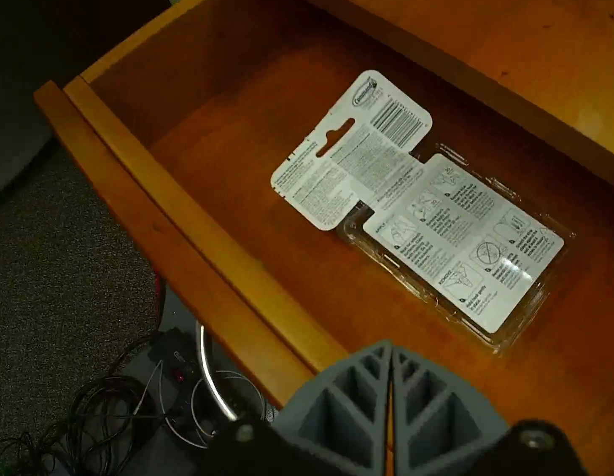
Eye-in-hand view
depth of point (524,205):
9 inches
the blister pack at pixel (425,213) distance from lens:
9 inches
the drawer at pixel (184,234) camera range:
8 inches
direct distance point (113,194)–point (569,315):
10 inches
